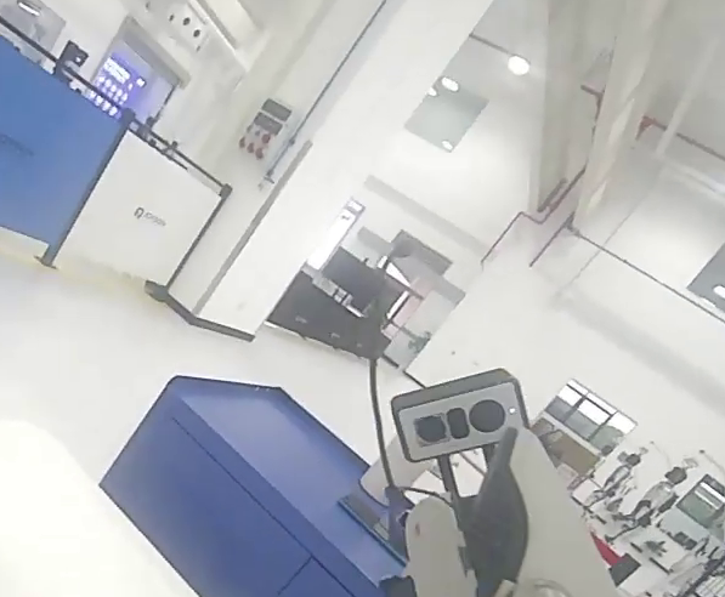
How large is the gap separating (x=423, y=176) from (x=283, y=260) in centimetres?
275.7

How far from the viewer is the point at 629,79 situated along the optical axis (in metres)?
6.72

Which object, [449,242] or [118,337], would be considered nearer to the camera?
[118,337]

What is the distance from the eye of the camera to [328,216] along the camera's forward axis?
514.1 cm

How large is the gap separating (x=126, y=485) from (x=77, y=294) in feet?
10.45

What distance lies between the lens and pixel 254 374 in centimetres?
453.0

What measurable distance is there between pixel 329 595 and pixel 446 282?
22.074 ft

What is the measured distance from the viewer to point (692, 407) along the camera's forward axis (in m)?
6.76

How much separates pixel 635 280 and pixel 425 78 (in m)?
3.65

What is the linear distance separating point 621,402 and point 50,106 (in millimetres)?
6308

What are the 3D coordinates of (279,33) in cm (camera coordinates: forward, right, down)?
(480.1, -64.5, -202.4)

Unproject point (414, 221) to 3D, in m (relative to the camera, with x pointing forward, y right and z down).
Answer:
(7.230, 0.563, -0.856)

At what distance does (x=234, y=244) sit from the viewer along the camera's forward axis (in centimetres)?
465.9

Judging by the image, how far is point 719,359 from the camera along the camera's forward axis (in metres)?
6.86

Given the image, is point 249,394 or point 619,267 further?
point 619,267

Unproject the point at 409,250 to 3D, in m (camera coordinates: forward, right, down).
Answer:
(7.182, 0.514, -0.528)

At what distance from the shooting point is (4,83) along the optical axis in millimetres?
2856

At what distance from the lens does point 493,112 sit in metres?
7.25

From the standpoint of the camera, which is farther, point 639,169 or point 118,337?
point 639,169

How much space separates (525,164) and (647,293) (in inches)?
76.47

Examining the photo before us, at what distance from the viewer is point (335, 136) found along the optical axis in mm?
4790

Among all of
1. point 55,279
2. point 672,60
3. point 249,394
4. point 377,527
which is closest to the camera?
point 377,527

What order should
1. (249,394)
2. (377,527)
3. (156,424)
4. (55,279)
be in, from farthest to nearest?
(55,279) → (249,394) → (377,527) → (156,424)
